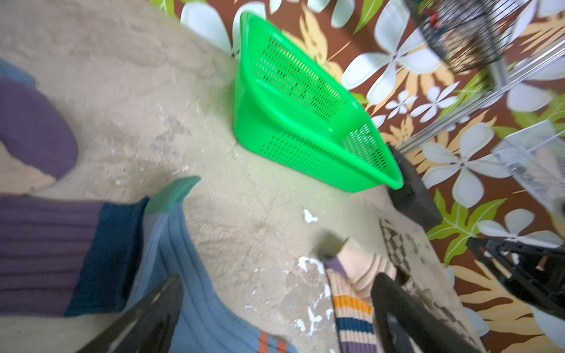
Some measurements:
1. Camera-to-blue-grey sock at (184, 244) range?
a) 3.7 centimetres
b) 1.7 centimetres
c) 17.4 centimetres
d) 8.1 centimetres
c)
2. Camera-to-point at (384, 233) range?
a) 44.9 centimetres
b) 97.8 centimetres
a)
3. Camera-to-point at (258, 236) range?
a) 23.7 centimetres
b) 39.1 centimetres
a)
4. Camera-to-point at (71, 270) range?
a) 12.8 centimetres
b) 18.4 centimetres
a)
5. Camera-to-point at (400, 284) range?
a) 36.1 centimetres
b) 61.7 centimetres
a)
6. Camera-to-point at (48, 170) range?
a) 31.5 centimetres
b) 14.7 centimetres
b)
